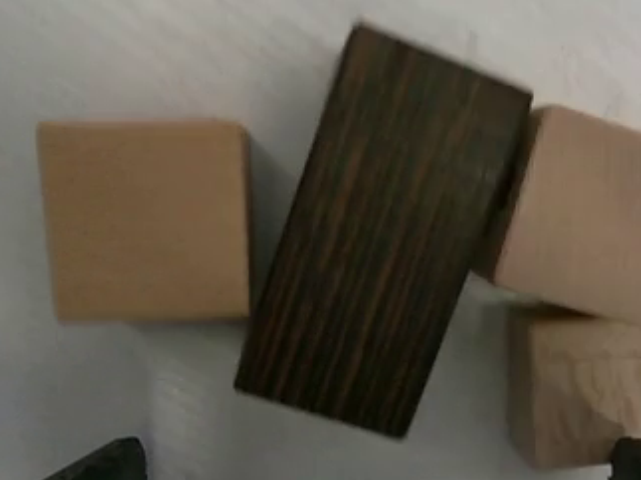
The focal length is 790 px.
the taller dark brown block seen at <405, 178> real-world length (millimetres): 56
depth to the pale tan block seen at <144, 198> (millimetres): 111
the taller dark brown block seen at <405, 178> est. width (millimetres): 29
